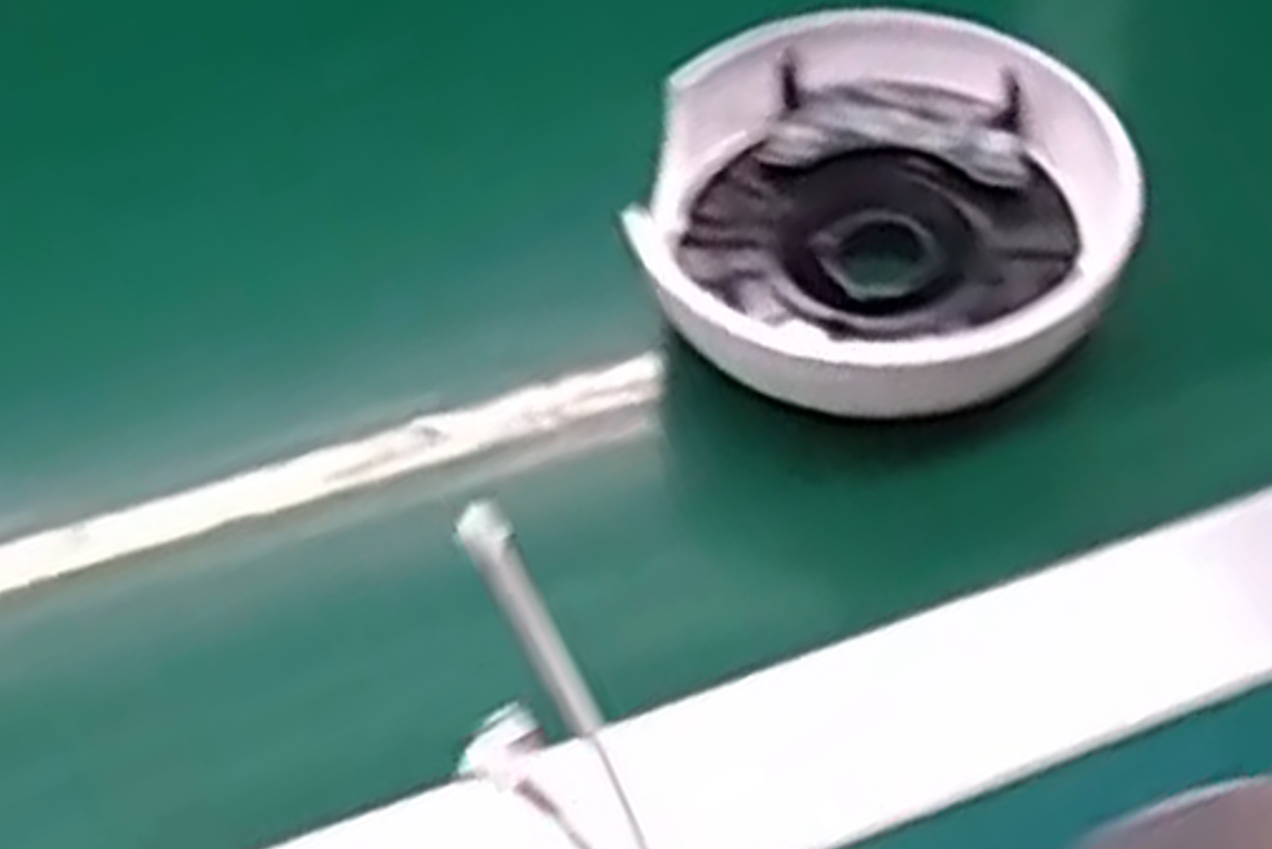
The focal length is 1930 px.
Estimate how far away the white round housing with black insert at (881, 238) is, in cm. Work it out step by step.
Opposite edges: (620, 215), (1145, 212)
Physical size ~ 12.5 cm
Size in pixels = sqrt((1145 - 620)**2 + (215 - 212)**2) = 525 px
Depth = focal length * physical size / size in pixels = 1930 * 12.5 / 525 = 46.0 cm
